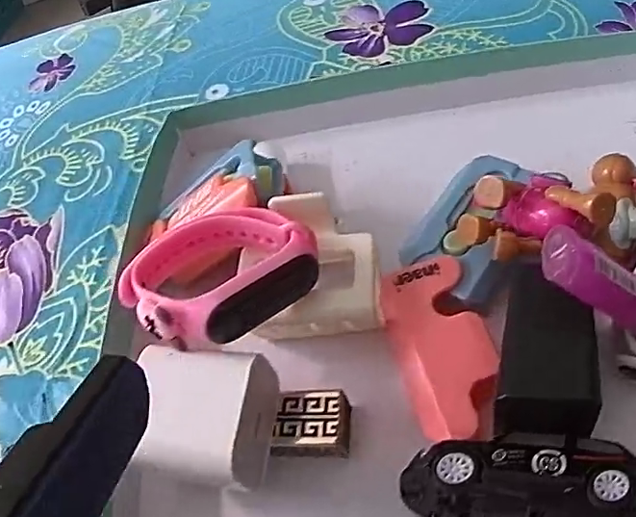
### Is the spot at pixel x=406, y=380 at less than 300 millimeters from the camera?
Yes.

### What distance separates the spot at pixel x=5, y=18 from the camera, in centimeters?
Roughly 156.8 centimeters.

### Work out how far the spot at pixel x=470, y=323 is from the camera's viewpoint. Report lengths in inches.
Roughly 7.7 inches.

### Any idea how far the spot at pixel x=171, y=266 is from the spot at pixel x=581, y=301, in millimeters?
Roughly 138 millimeters.

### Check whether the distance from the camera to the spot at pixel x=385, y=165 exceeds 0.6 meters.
No.

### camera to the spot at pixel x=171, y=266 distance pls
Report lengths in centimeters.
Roughly 20.5 centimeters.

